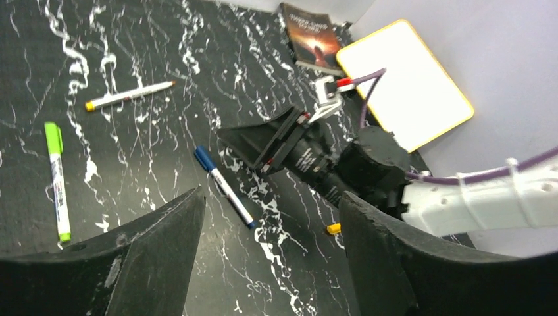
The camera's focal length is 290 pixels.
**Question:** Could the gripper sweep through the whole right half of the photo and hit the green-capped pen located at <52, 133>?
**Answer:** no

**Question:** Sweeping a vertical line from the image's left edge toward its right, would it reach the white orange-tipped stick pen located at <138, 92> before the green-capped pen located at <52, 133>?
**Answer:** no

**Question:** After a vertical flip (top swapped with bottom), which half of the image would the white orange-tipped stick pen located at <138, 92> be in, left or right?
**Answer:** left

